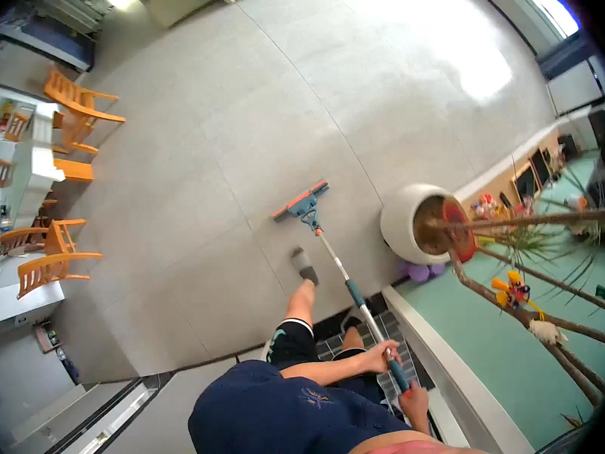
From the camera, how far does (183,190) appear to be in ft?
4.827

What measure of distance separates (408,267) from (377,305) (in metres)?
1.226

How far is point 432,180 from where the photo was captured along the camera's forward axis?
4.153ft

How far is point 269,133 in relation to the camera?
1379mm

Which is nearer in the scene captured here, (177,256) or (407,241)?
(407,241)

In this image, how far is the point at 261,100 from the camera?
1.350 metres

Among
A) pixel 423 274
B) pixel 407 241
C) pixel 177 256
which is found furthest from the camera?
pixel 177 256

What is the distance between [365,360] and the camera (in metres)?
0.529

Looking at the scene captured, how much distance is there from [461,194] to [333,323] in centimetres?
116.5

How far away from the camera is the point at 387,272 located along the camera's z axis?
133.1 cm

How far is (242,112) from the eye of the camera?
1372mm

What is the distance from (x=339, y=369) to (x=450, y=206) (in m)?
0.684

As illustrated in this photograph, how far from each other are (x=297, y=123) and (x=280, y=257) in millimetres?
868

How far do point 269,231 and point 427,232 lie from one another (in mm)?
933

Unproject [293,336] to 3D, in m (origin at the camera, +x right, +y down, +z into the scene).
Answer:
(-0.026, 0.390, 0.767)

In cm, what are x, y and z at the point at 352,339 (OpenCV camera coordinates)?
(27.8, 59.7, 112.4)

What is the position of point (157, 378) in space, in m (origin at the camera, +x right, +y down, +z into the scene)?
(-1.394, 1.492, 1.587)

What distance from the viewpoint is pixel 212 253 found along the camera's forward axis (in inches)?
59.96

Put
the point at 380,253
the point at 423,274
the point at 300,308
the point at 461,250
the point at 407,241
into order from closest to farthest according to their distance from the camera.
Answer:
the point at 461,250 → the point at 300,308 → the point at 407,241 → the point at 423,274 → the point at 380,253

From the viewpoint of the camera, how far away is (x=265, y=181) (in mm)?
1424

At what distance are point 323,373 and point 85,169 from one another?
2525 mm

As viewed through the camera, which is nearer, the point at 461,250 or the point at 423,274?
the point at 461,250

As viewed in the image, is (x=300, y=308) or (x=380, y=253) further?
(x=380, y=253)
